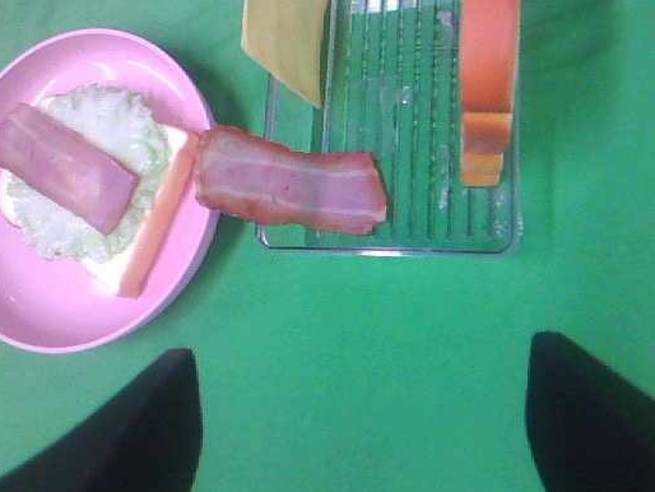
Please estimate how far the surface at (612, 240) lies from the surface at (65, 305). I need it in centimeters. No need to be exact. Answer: approximately 33 cm
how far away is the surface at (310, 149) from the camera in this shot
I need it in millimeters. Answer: approximately 387 mm
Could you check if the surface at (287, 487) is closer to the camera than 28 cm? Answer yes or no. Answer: no
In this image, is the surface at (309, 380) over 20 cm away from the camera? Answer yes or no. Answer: yes
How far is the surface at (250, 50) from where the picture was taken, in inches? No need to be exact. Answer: approximately 13 in
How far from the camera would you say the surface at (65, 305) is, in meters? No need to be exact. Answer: approximately 0.42 m
